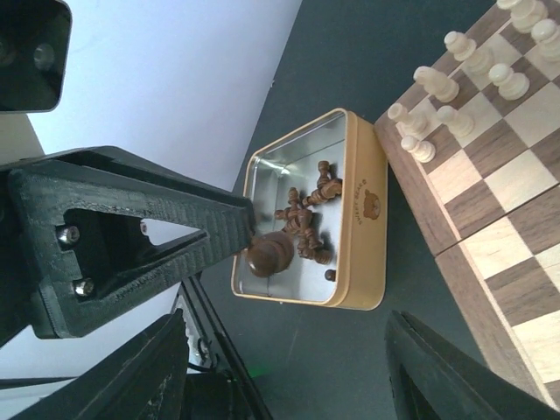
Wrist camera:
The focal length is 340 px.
**Question:** Is the gripper to the left of the board located at column 485, row 200 in the image? True or false?
**Answer:** True

**Question:** Report fingertip-to-round-topped dark brown chessman located at column 271, row 251 range.
**Answer:** Around 4.3 centimeters to the round-topped dark brown chessman located at column 271, row 251.

**Question:** How far is the board located at column 485, row 200 in front of your fingers, counting only the gripper's forward direction?
**Answer:** Still 13.4 centimeters.

